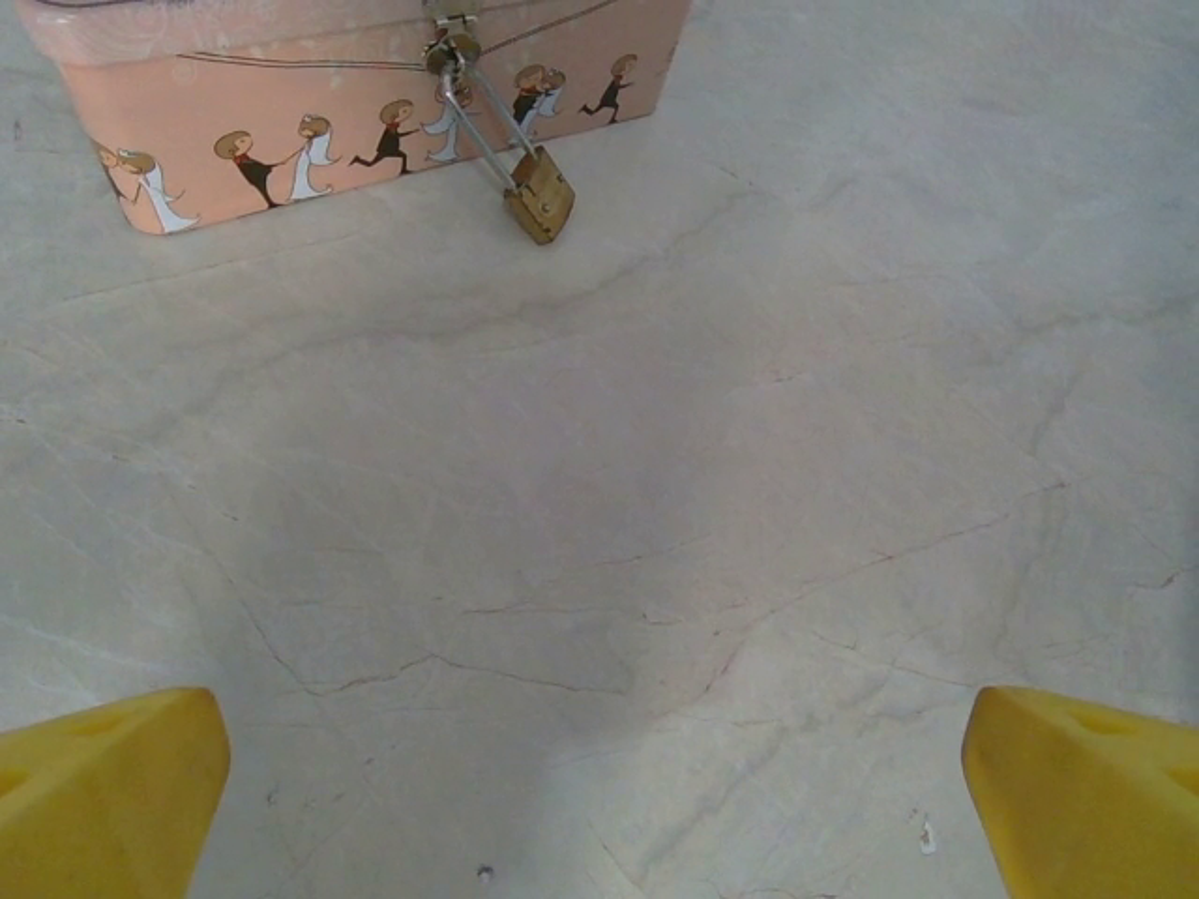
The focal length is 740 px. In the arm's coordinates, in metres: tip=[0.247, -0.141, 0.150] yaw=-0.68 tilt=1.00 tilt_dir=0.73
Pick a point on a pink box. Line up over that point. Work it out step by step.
Pink box: pixel (281, 103)
Where the gripper would land: (480, 810)
Error right in the image ~ -0.087 m
Error up in the image ~ 0.209 m
Image right, in the arm's axes = (cos(yaw), sin(yaw)) = (cos(-0.68), sin(-0.68)) = (0.778, -0.629)
Image up, in the arm's axes = (-sin(yaw), cos(yaw)) = (0.629, 0.778)
Move = error right * image right + error up * image up = -0.087 * (0.778, -0.629) + 0.209 * (0.629, 0.778) = (0.064, 0.217) m
Target = tip + move = (0.247, -0.141) + (0.064, 0.217) = (0.311, 0.076) m
Distance to move = sqrt(0.064**2 + 0.217**2) = 0.226 m
Already lined up (within 0.02 m)? 0.226 >= 0.02, so no
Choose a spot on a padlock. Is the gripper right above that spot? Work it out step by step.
Padlock: pixel (540, 195)
Where the gripper would land: (480, 810)
Error right in the image ~ 0.006 m
Error up in the image ~ 0.216 m
Image right, in the arm's axes = (cos(yaw), sin(yaw)) = (cos(-0.68), sin(-0.68)) = (0.778, -0.629)
Image up, in the arm's axes = (-sin(yaw), cos(yaw)) = (0.629, 0.778)
Move = error right * image right + error up * image up = 0.006 * (0.778, -0.629) + 0.216 * (0.629, 0.778) = (0.141, 0.164) m
Target = tip + move = (0.247, -0.141) + (0.141, 0.164) = (0.388, 0.023) m
Distance to move = sqrt(0.141**2 + 0.164**2) = 0.216 m
Lined up (within 0.02 m)? 0.216 >= 0.02, so no
